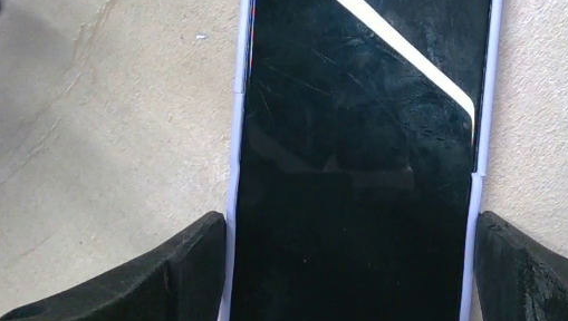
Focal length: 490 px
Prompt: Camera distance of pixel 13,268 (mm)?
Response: ~227 mm

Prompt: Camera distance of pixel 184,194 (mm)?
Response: ~189 mm

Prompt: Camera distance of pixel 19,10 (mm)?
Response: ~220 mm

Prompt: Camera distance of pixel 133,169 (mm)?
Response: ~199 mm

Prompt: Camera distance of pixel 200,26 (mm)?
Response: ~185 mm

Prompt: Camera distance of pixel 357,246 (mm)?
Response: ~146 mm

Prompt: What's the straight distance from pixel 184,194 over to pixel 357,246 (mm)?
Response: ~75 mm

